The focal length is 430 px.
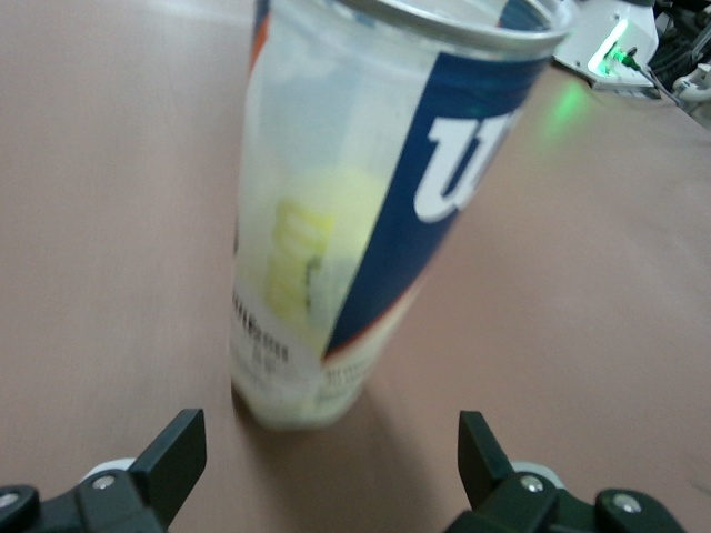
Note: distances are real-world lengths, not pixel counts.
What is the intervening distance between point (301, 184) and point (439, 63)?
46mm

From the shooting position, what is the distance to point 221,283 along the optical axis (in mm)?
277

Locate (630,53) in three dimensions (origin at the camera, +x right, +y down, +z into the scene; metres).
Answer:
(0.435, -0.348, 0.683)

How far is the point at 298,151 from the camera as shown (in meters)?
0.109

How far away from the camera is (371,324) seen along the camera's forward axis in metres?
0.155

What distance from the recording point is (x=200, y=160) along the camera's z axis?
1.136 feet

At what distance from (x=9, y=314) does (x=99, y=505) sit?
0.620ft

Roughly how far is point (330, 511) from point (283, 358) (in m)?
0.094

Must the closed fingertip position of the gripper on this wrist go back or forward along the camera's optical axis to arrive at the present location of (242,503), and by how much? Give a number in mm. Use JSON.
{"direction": "forward", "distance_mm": 37}

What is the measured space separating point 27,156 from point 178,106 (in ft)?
0.421

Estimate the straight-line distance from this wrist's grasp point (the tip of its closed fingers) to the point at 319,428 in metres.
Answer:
0.074

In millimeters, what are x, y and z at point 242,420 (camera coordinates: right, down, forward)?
(-61, 78, 226)

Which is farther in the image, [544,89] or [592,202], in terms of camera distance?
[544,89]

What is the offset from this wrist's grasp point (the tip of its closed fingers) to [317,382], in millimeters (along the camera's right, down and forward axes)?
(-7, -16, 15)

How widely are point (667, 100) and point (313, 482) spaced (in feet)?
2.931

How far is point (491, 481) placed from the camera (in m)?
0.115

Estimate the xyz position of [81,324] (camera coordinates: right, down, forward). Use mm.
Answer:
(-153, 30, 236)

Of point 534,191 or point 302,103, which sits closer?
point 302,103

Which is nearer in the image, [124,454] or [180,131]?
[124,454]

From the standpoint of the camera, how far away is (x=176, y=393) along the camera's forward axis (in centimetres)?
22.5

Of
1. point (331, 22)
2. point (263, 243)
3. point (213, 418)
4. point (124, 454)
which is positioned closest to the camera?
point (331, 22)

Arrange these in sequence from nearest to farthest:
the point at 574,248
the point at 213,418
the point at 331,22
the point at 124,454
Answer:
1. the point at 331,22
2. the point at 124,454
3. the point at 213,418
4. the point at 574,248

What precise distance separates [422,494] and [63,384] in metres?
0.192

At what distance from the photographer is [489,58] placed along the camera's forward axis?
0.090 metres

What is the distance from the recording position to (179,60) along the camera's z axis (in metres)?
0.434

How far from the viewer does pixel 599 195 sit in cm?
47.8

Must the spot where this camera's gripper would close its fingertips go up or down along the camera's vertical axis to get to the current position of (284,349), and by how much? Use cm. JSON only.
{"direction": "up", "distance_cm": 3.3}
